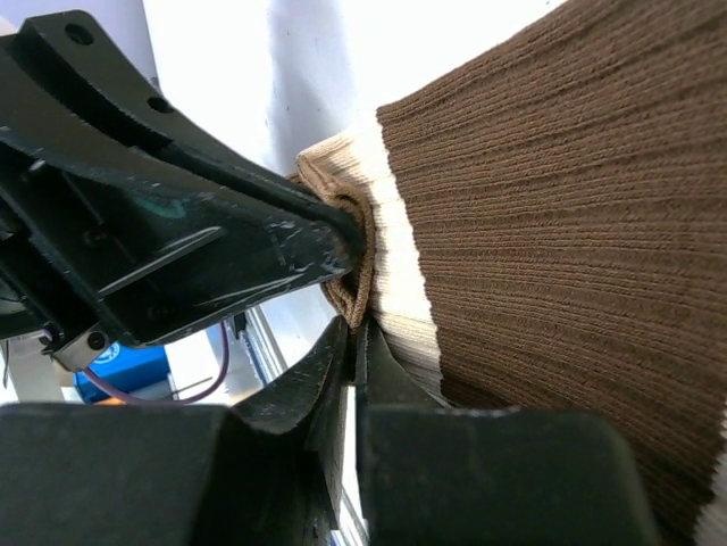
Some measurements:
**The spot at pixel (11, 203) is how far from the camera? [cm] Format: JSON**
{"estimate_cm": 12.2}

**The spot at pixel (110, 131) is how far from the camera? [cm] Format: JSON**
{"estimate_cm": 13.2}

**The spot at pixel (621, 355) is how far from the camera? [cm] Format: JSON**
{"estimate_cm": 6.4}

**The spot at pixel (684, 356) is how far from the camera? [cm] Format: JSON**
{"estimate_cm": 5.5}

**The spot at pixel (442, 193) is how far from the camera? [cm] Format: JSON**
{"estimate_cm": 9.3}

**The spot at pixel (323, 253) is how far from the camera? [cm] Format: JSON**
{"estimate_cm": 11.7}

**Tell me the distance from the viewpoint to the spot at pixel (645, 454). [cm] Format: JSON**
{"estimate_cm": 6.3}

